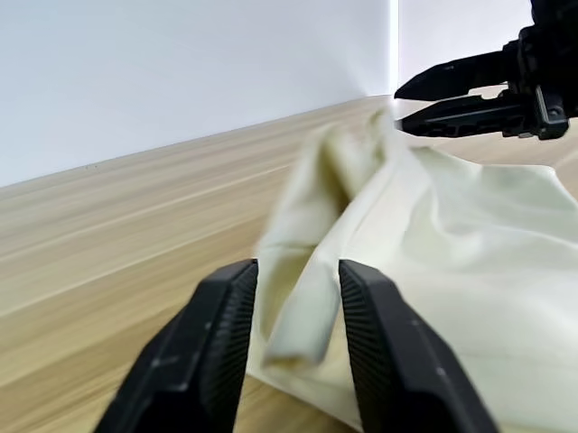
checking depth order, the white wall @ <180, 63> or point <209, 241> nearer the camera?
1. the white wall @ <180, 63>
2. point <209, 241>
2.
Seen from the camera, which is farther off, point <572, 17> or point <386, 286>?
1. point <386, 286>
2. point <572, 17>
2.
farther from camera: point <334, 288> or point <79, 158>?
1. point <79, 158>
2. point <334, 288>
1.
